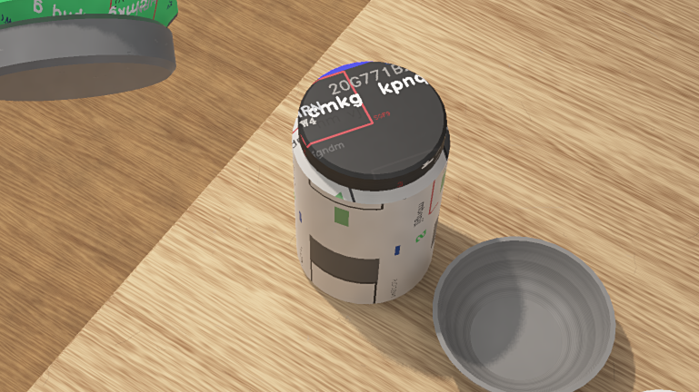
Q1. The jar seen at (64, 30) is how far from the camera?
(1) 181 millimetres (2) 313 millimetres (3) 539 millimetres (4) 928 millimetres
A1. 2

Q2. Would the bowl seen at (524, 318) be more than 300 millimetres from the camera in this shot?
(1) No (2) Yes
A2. 2

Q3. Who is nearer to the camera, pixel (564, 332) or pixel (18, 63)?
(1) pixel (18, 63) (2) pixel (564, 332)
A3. 1

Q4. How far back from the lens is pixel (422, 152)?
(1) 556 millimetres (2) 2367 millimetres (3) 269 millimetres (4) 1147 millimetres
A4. 1

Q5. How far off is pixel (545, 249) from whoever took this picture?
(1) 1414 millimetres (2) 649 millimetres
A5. 2

